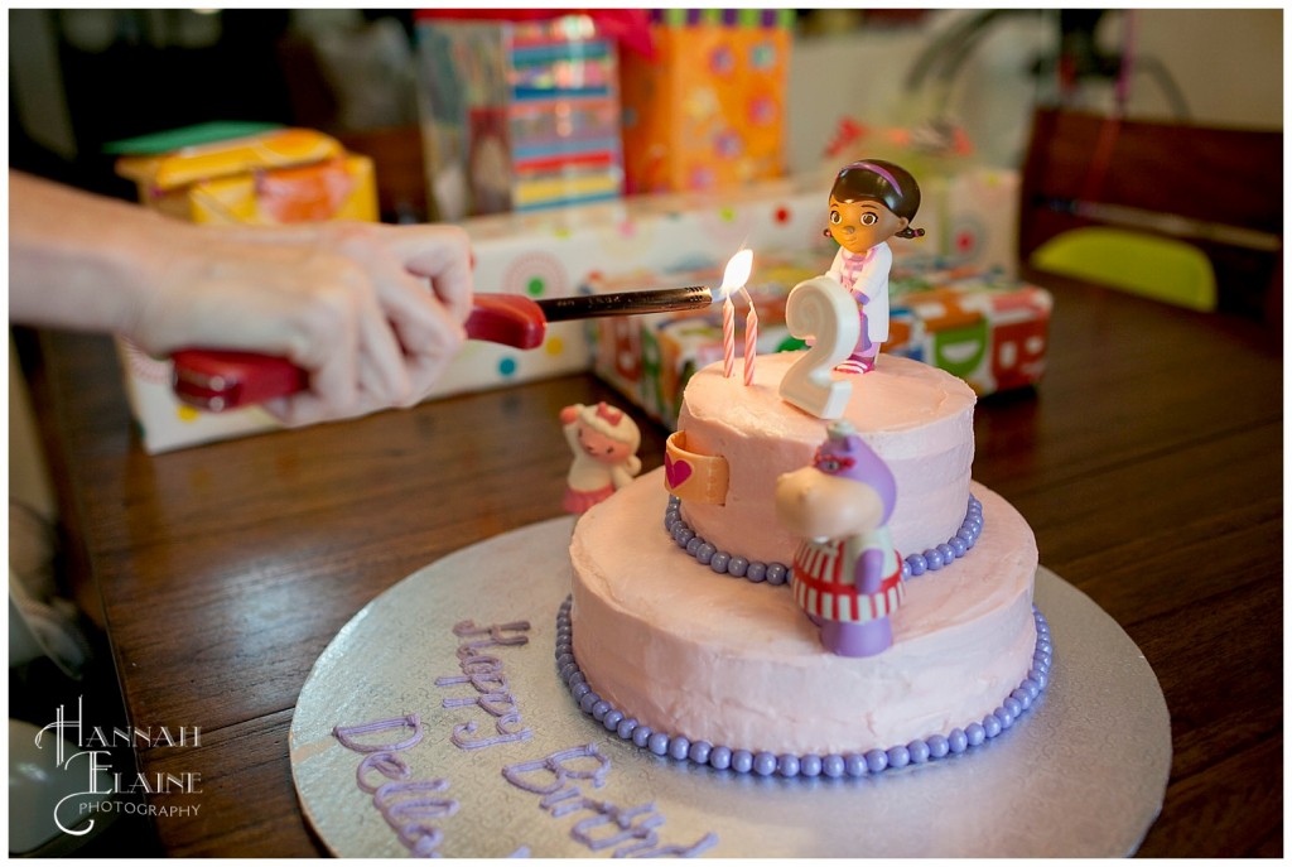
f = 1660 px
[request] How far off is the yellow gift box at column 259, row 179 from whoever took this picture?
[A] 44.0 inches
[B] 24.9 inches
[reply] [A]
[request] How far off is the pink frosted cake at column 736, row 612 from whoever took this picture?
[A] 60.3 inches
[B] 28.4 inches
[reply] [B]
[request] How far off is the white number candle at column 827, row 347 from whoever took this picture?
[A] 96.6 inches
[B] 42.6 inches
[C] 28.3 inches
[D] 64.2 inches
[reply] [C]
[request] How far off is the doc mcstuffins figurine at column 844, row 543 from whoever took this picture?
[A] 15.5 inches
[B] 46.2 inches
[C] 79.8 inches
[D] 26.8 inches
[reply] [D]
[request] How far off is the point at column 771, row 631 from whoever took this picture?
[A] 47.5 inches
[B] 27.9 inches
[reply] [B]
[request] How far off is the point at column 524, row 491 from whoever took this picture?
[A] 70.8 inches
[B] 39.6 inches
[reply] [B]
